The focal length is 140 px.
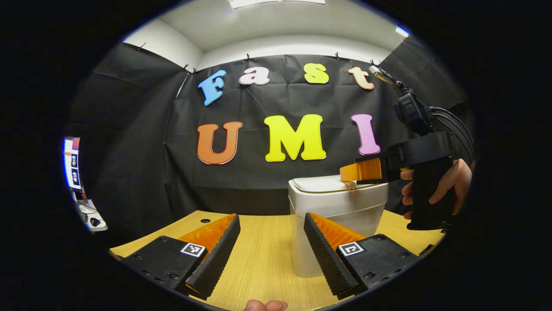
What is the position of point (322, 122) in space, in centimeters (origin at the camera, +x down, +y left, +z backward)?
(-22.8, -26.8, -70.9)

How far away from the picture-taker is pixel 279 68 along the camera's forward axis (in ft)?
2.509

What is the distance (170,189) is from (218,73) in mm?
960

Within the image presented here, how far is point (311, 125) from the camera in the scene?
70.6cm

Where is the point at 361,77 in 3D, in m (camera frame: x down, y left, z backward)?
(-0.692, -0.658, -0.710)

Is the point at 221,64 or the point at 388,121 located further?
the point at 221,64

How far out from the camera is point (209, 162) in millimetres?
704

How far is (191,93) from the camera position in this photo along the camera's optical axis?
29.47 inches

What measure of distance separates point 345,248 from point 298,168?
63.8cm

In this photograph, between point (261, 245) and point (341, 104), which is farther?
point (341, 104)

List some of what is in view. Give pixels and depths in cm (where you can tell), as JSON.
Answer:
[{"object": "white desktop bin", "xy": [336, 211], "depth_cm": 18.2}, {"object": "mouse", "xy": [92, 221]}, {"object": "wooden table", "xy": [258, 259], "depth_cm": 29.6}, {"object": "monitor", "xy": [72, 162]}]

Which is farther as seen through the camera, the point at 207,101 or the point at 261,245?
the point at 207,101

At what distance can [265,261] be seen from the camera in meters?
0.289

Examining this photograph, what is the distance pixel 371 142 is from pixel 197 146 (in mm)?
1024

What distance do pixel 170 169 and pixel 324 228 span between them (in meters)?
0.886

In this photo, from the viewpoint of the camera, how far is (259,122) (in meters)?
0.724

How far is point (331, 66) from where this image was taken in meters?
0.751

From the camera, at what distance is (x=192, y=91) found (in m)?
0.752
